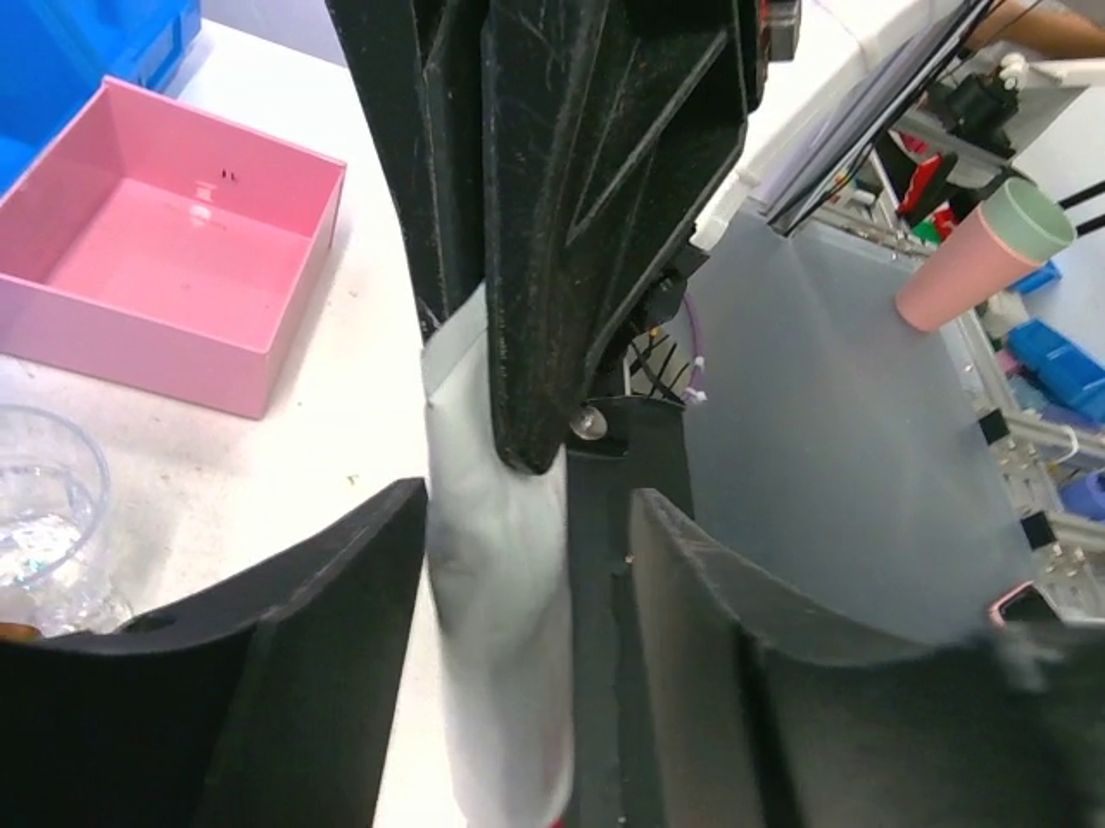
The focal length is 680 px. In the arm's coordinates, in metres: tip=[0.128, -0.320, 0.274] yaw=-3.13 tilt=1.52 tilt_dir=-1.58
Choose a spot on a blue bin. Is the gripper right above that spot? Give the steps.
Blue bin: pixel (59, 43)
Spot straight below the gripper: (526, 499)
Error right in the image ≈ -0.249 m
Error up in the image ≈ 0.334 m
Image right, in the arm's axes = (cos(yaw), sin(yaw)) = (cos(-3.13), sin(-3.13)) = (-1.000, -0.012)
Image up, in the arm's axes = (-sin(yaw), cos(yaw)) = (0.012, -1.000)
Move = error right × image right + error up × image up = -0.249 × (-1.000, -0.012) + 0.334 × (0.012, -1.000) = (0.253, -0.331) m
Goal = tip + move = (0.128, -0.320) + (0.253, -0.331) = (0.381, -0.651) m
Distance to move = √(0.253² + (-0.331)²) = 0.417 m
Lined up (within 0.02 m)? 0.417 ≥ 0.02, so no
